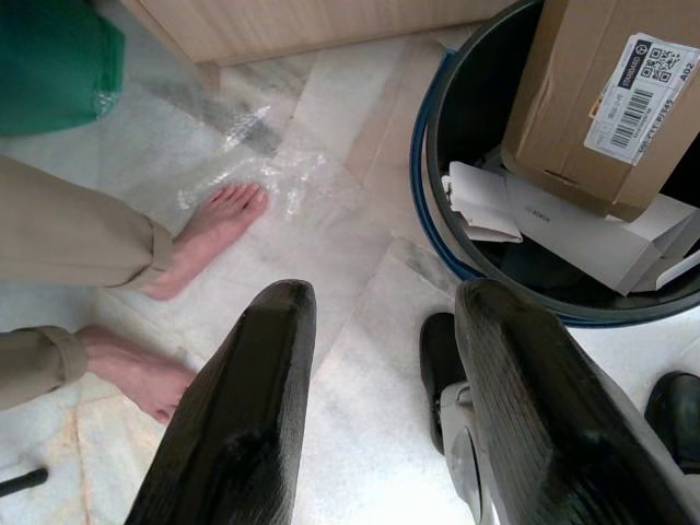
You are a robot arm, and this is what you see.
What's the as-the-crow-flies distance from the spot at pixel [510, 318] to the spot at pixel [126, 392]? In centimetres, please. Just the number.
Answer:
70.4
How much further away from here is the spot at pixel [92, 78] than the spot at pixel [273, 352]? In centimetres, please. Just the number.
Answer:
67.6
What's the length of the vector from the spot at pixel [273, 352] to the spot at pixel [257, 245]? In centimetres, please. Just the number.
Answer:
62.7
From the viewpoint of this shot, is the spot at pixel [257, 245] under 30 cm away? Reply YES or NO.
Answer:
NO
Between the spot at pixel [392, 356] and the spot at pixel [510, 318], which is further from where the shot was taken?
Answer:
spot at pixel [392, 356]
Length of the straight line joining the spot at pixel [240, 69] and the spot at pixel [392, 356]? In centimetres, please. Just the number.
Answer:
50.9
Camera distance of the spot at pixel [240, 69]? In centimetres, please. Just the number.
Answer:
71.4
